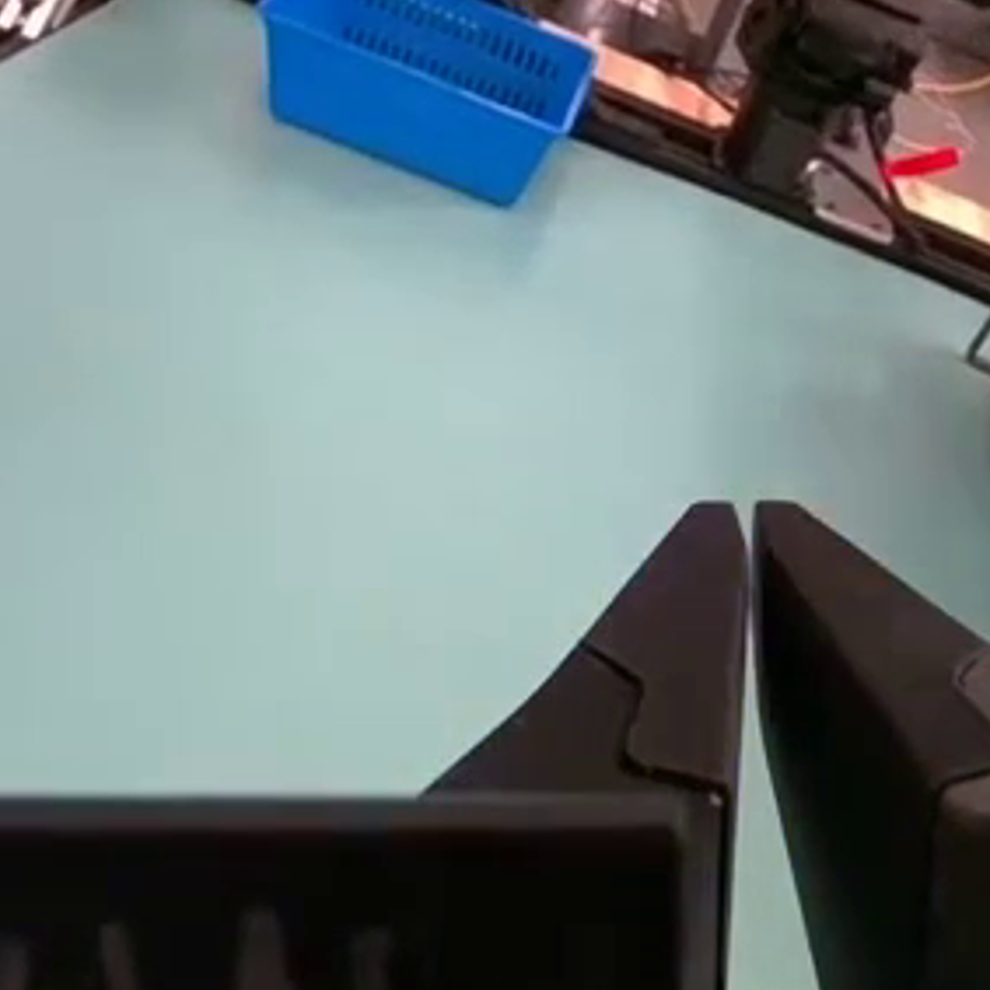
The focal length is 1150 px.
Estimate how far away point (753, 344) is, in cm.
55.5
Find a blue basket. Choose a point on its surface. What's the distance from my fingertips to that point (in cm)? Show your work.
Where the fingertips would meet: pixel (774, 566), depth ≈ 10.9 cm
Blue basket: pixel (439, 103), depth ≈ 52.8 cm
Forward = object depth − fingertip depth = 52.8 − 10.9 = 41.9 cm
Right of the fingertips ≈ -11.4 cm
Down from the fingertips ≈ -14.3 cm
Distance = √(forward² + right² + down²) = √(41.9² + (-11.4)² + (-14.3)²) = 45.7 cm
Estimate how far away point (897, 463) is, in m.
0.521
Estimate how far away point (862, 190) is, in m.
0.704
